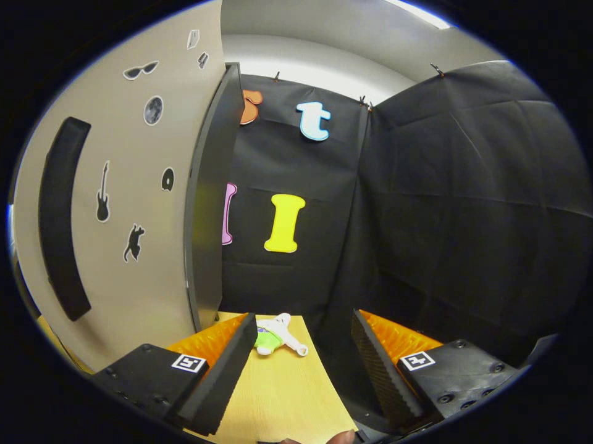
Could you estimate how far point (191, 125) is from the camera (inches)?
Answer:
Approximately 10.9 inches.
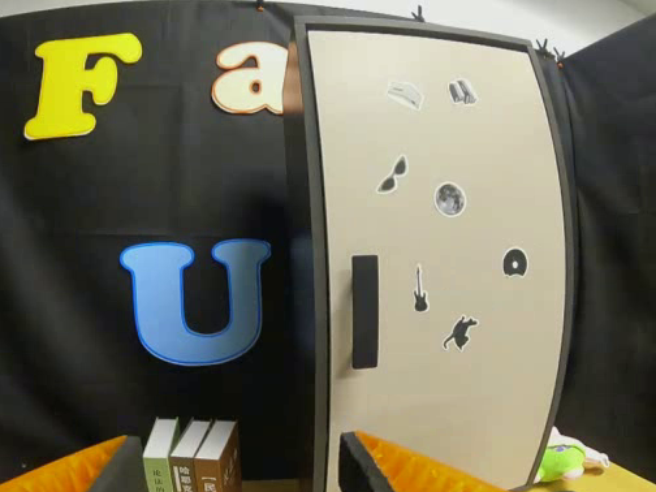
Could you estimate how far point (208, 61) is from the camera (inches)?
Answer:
Approximately 35.3 inches.
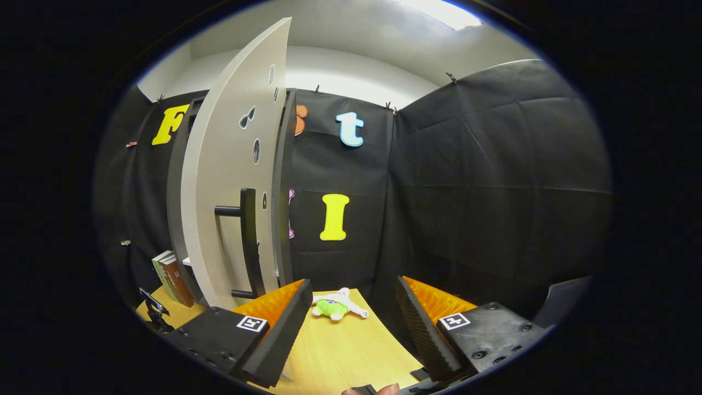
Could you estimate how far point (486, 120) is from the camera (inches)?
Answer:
Approximately 19.1 inches.
